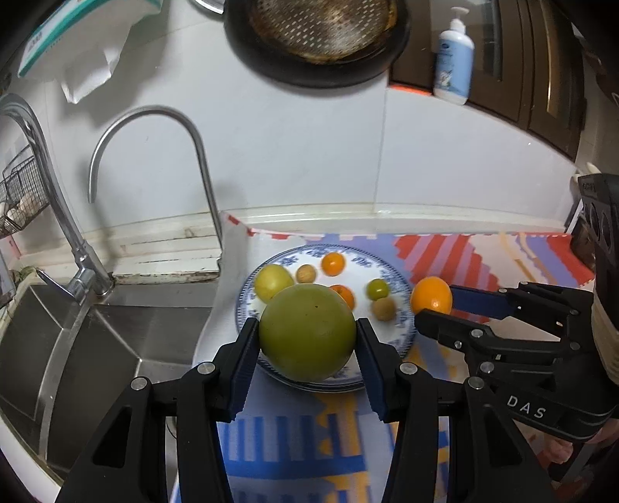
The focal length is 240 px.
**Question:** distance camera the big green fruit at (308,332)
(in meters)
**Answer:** Maybe 0.093 meters.

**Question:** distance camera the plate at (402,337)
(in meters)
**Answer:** Maybe 0.238 meters.

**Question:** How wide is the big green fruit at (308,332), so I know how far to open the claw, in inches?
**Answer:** 1.7 inches or so.

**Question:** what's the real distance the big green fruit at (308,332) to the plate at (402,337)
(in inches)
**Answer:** About 7.4 inches apart.

